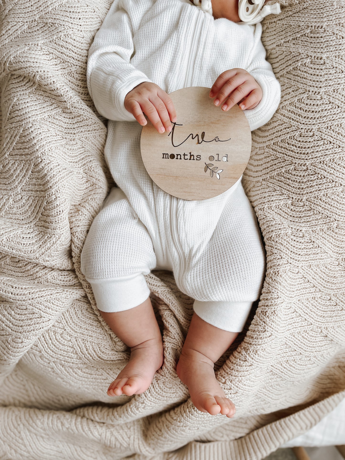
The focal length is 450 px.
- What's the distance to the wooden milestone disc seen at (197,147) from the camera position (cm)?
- ~41.2 centimetres.
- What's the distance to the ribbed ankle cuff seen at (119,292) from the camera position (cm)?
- ~40.9 centimetres.
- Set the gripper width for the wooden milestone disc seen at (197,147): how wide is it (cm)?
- ~9.9 centimetres.
